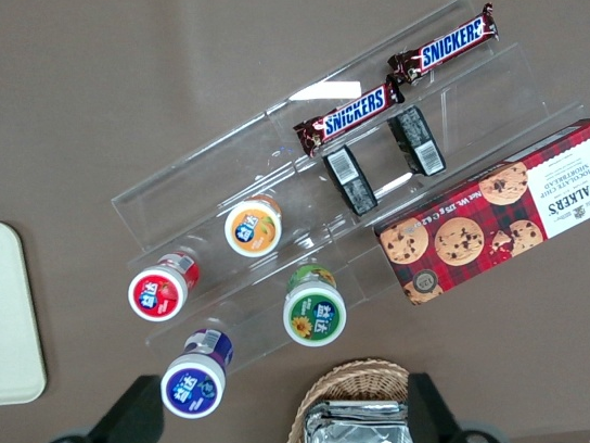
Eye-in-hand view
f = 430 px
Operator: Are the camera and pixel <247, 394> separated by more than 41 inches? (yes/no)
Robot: no
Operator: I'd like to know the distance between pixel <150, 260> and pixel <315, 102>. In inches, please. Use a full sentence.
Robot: The segment joining pixel <150, 260> and pixel <315, 102> has a length of 11.5 inches.
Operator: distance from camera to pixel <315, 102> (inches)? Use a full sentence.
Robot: The camera is separated from pixel <315, 102> by 21.7 inches.
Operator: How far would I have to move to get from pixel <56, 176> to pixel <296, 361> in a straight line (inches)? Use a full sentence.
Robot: From pixel <56, 176> to pixel <296, 361> it is 15.8 inches.
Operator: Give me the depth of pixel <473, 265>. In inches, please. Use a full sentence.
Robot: Measured from the camera, pixel <473, 265> is 16.6 inches away.
